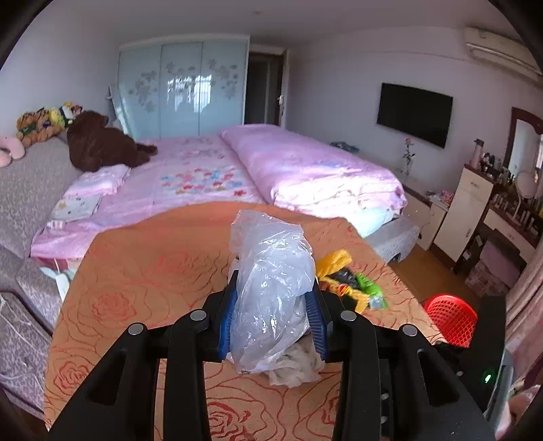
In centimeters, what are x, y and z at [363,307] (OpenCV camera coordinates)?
(12.7, 11.2, 25.3)

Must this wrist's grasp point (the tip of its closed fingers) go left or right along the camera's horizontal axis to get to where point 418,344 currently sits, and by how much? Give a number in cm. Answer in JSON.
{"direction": "right", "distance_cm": 5.3}

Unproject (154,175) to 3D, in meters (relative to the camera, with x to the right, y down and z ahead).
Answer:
(-0.671, -0.287, 1.043)

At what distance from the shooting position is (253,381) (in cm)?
18.6

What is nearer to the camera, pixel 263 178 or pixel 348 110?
pixel 263 178

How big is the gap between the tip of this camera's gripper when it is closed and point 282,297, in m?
0.032

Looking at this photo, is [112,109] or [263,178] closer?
[263,178]

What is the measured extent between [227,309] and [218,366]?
0.174 meters

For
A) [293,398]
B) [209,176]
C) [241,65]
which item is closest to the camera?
[293,398]

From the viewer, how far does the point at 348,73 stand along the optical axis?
7.130 ft

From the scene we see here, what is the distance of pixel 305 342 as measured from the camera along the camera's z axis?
0.675 ft

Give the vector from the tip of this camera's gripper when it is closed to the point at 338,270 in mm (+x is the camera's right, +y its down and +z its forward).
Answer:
(98, 30, 158)

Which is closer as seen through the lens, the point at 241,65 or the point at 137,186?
the point at 137,186

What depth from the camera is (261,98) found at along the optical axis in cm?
350.7

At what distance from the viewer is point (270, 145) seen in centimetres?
122.2

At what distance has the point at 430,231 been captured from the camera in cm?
135.3

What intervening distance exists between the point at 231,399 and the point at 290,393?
65 millimetres

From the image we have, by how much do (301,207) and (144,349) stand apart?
2.500ft

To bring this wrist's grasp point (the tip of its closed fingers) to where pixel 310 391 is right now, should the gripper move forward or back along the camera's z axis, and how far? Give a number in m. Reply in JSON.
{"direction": "forward", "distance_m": 0.048}

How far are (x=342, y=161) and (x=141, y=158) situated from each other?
4.369 feet

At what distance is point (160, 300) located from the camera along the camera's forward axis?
0.259 m

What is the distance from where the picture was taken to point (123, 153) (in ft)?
3.609

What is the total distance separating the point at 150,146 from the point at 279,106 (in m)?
2.786

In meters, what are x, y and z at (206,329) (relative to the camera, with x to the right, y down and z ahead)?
(-0.025, 0.040, 0.071)

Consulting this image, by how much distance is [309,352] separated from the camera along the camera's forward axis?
19.2cm

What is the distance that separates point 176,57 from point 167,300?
3.775 m

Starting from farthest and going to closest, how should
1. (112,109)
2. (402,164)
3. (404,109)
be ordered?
(112,109) > (402,164) > (404,109)
